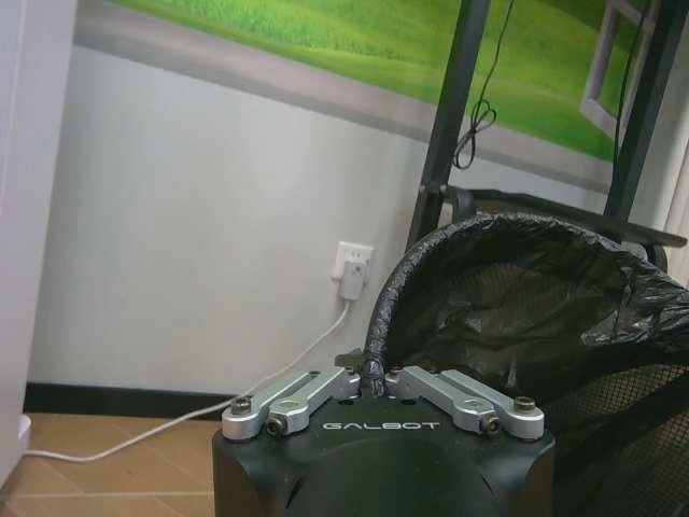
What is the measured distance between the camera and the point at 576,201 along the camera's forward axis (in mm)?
1118

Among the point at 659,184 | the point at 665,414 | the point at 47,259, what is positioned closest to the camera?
the point at 665,414

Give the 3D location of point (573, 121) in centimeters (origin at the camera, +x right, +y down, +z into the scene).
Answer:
(58.0, -36.5, 107.1)

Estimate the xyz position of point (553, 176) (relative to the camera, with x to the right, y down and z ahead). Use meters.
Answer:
(0.535, -0.226, 1.083)

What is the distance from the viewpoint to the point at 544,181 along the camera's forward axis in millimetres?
1077

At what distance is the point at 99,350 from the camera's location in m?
0.838

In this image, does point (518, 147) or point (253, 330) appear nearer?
point (253, 330)

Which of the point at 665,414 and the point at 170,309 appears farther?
the point at 170,309

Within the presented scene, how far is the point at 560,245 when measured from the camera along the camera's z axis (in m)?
0.254

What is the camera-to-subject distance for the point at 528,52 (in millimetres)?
998

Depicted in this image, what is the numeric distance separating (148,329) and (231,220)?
27.9 cm

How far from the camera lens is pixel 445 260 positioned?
23.9cm

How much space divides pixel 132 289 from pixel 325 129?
508 mm

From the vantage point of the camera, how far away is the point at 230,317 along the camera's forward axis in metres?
0.902

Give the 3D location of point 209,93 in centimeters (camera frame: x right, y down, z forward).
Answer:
(-26.3, -33.0, 81.2)

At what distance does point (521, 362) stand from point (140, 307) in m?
0.785

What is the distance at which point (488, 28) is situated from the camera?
95.5 centimetres

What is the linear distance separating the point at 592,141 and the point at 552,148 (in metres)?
0.129

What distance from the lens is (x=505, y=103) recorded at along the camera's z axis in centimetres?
100.5

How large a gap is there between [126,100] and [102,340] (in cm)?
46.5

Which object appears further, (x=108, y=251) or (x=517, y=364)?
(x=108, y=251)

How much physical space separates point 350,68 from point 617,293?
77.6cm

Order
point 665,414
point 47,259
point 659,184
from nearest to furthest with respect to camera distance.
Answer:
point 665,414, point 47,259, point 659,184
